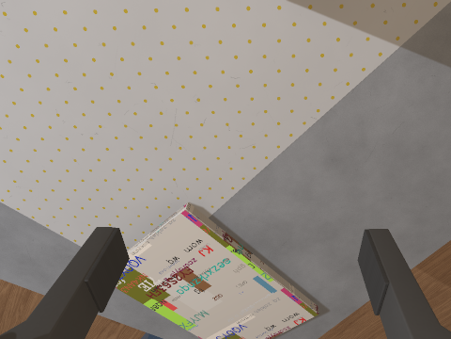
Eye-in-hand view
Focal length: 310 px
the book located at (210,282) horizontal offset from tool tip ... 5.3 cm to the left
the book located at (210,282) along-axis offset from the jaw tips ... 14.1 cm
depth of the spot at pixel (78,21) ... 22.5 cm
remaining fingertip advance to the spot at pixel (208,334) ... 13.8 cm
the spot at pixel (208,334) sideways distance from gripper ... 6.5 cm to the left
